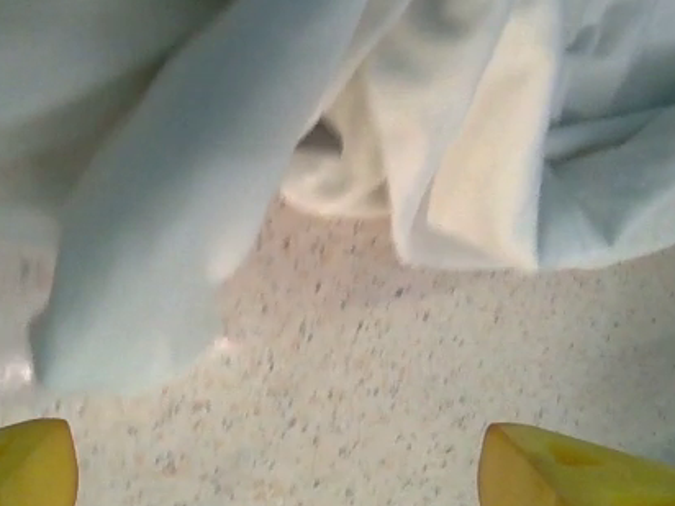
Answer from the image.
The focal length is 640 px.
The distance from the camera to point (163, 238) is 12.9 cm.
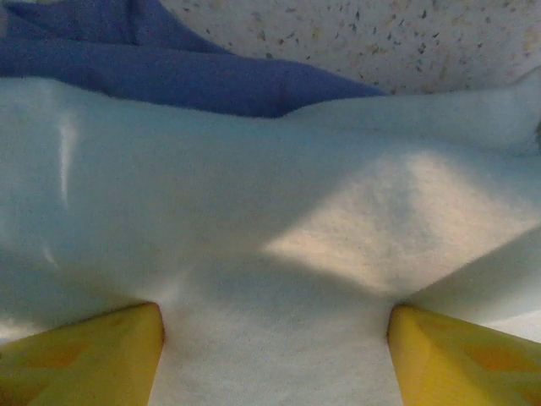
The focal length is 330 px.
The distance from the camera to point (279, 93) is 11.3 cm.
